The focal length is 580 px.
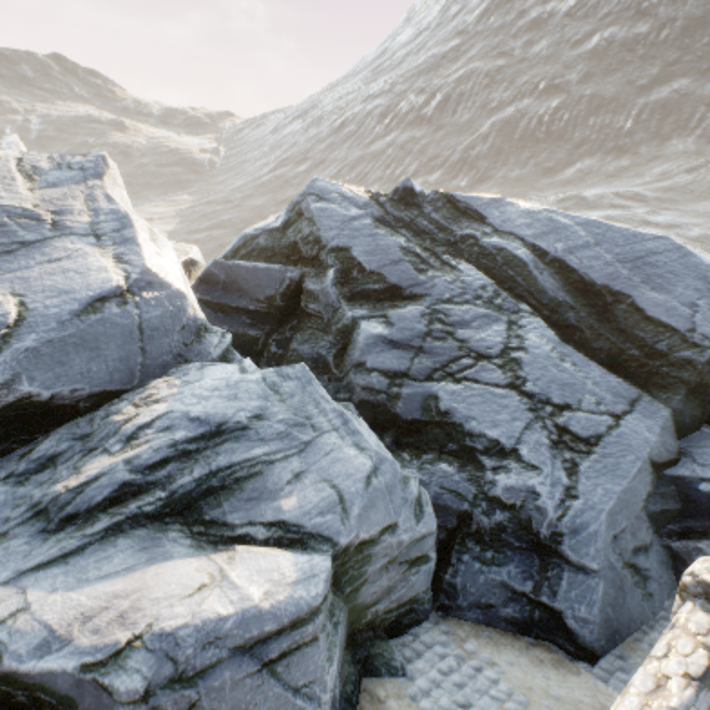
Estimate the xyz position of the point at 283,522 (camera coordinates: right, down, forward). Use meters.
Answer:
(-1.01, 2.24, 7.99)

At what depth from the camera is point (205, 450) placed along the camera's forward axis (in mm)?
8993

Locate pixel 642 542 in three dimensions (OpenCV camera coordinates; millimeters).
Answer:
(5039, 3279, 11134)

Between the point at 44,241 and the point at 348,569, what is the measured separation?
921 centimetres

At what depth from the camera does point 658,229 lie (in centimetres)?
4553

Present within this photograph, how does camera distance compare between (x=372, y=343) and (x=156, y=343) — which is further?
(x=372, y=343)

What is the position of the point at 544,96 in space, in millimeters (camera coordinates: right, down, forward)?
(25672, -35654, 79616)

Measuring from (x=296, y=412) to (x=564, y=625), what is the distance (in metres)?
5.52

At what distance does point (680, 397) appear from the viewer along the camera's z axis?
1314 cm

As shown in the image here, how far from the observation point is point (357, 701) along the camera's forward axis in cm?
847

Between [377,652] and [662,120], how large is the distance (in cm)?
7982

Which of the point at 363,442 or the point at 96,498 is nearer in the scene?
the point at 96,498

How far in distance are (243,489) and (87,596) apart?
251cm

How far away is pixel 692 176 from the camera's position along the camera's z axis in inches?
2375

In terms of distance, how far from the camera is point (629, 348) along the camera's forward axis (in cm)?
1393

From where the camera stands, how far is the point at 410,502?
9.28 meters

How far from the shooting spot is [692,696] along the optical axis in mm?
5520

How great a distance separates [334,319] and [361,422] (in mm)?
4448

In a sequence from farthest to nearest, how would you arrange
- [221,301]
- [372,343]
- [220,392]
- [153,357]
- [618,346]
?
[221,301] → [618,346] → [372,343] → [153,357] → [220,392]

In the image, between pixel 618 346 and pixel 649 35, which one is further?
pixel 649 35

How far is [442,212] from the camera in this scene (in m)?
16.4

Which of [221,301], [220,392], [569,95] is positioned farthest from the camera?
[569,95]

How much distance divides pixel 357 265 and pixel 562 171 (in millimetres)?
66088
